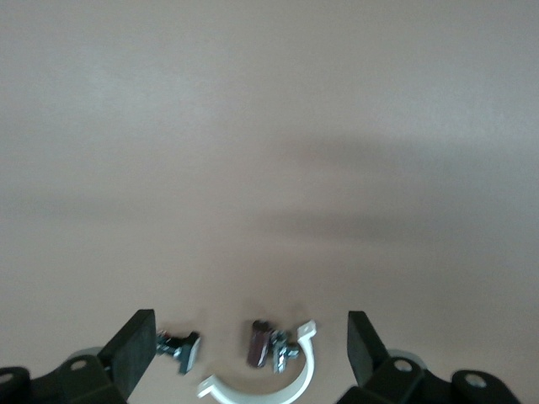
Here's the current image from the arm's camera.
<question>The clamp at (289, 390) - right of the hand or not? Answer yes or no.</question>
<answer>Yes</answer>
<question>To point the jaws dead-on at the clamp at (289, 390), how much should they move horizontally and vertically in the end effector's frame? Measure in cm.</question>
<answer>Shift 3.6cm right and 24.5cm down.</answer>
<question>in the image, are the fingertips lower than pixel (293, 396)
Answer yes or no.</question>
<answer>No.</answer>
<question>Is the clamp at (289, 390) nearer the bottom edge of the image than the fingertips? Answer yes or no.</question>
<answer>Yes.</answer>
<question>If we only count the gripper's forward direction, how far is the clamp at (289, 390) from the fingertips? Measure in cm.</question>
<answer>About 30.7cm along the axis.</answer>
